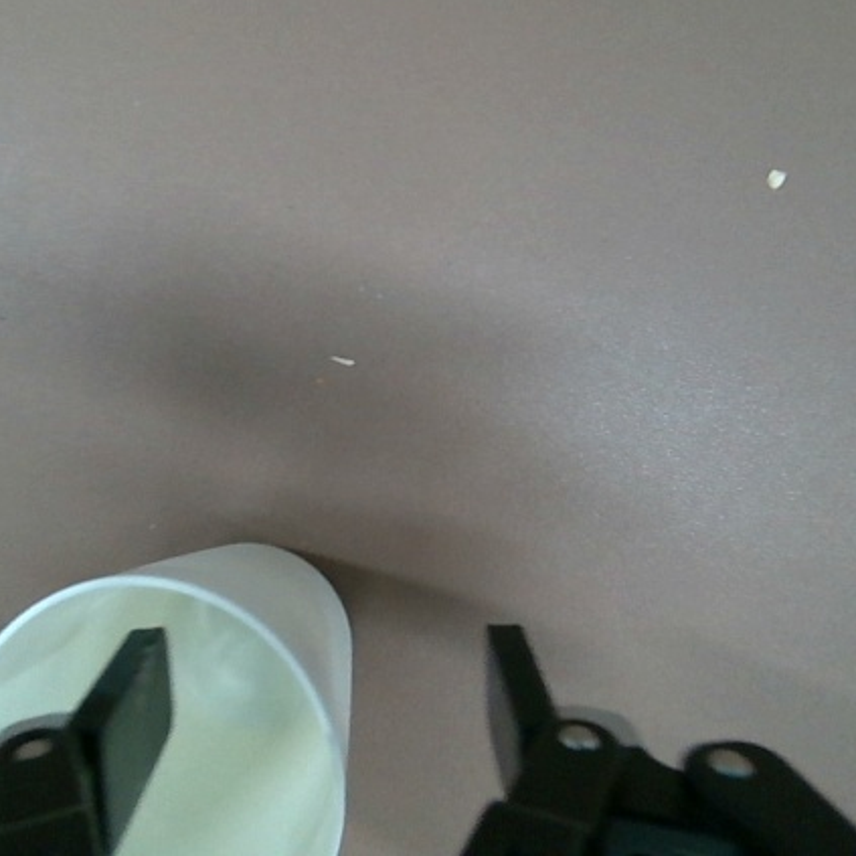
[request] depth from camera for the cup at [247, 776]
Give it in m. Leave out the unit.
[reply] 0.199
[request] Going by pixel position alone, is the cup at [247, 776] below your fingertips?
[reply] yes
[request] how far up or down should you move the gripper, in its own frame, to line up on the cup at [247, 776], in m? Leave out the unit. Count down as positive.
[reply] 0.047
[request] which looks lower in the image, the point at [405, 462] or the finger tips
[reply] the finger tips
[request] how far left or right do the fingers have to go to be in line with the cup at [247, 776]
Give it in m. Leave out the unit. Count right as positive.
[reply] -0.022
